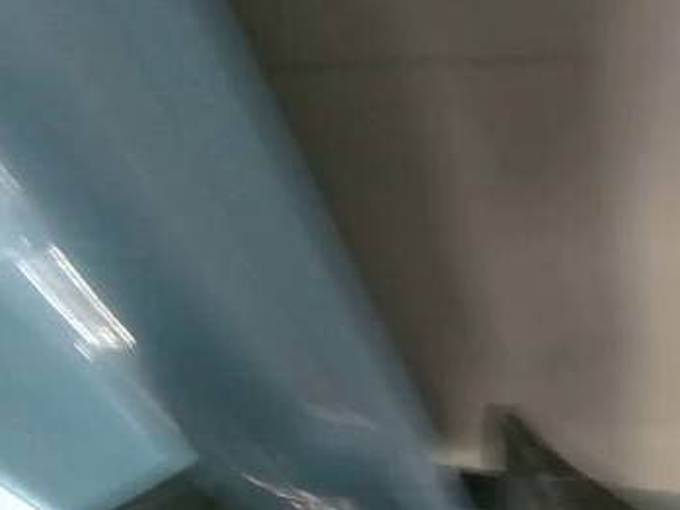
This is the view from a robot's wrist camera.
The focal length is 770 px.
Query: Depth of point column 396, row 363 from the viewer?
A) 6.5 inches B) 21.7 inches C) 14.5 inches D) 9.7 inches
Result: D
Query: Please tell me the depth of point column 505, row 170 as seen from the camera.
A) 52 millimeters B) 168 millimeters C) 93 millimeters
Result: B
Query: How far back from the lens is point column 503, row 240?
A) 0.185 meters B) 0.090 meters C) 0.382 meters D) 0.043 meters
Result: A
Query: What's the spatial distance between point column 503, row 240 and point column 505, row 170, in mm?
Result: 23 millimeters.
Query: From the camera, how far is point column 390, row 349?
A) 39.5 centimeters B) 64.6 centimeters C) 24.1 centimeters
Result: C
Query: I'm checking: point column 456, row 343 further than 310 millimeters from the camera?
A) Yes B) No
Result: B
